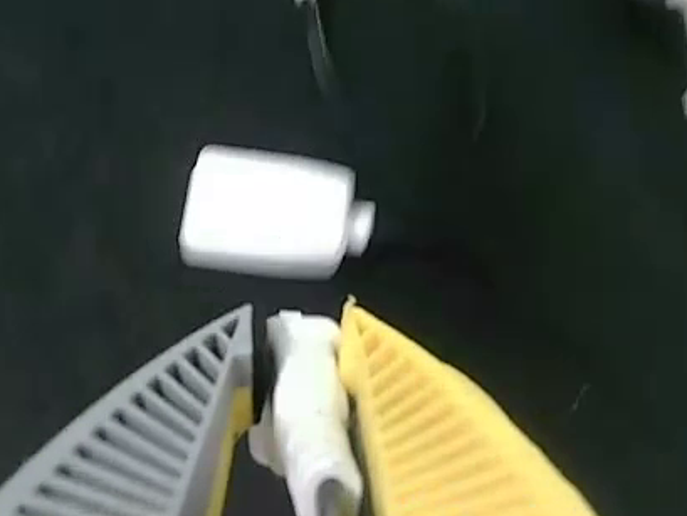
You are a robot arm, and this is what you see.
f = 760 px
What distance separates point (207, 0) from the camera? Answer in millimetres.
Roughly 257 mm.
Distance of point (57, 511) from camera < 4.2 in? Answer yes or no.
yes
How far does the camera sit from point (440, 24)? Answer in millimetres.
The depth is 266 mm.
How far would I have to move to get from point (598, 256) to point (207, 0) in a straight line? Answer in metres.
Looks like 0.158 m.
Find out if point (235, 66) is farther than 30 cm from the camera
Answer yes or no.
no
